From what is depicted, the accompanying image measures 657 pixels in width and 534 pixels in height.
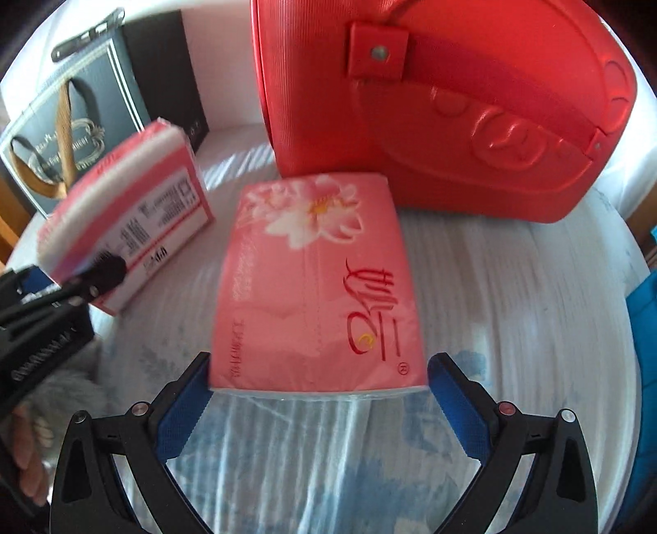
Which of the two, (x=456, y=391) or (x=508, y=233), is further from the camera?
(x=508, y=233)

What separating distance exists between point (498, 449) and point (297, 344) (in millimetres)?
86

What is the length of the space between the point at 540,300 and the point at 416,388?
0.572ft

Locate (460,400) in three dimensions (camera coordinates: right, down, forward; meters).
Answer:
(0.050, 0.046, 0.076)

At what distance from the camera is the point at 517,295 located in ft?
0.556

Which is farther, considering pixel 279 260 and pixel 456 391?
pixel 279 260

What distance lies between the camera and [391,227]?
5.25 inches

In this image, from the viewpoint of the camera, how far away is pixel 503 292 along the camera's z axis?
0.562ft

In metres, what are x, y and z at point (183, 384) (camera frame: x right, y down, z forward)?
(-0.055, 0.041, 0.079)

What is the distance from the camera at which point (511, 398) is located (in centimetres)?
13.0

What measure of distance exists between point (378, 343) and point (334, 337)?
0.063 ft

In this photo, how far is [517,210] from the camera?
0.605ft

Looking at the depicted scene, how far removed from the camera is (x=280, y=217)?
5.41 inches

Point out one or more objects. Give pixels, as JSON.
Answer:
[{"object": "blue box", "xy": [645, 321]}]

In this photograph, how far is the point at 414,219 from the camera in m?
0.205

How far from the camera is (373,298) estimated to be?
4.48 inches

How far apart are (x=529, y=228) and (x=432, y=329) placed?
0.182 m

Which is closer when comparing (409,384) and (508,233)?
(409,384)
